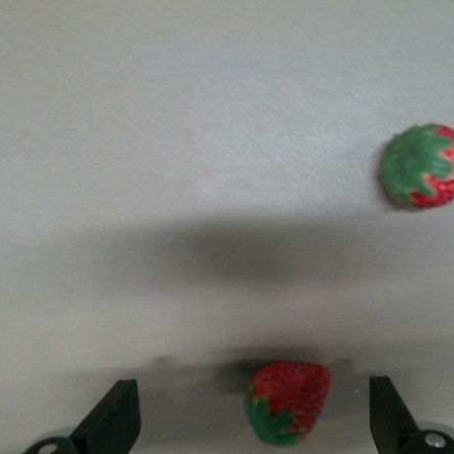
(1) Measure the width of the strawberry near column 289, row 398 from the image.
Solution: Around 3.0 centimeters
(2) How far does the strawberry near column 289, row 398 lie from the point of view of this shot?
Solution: Around 15.2 centimeters
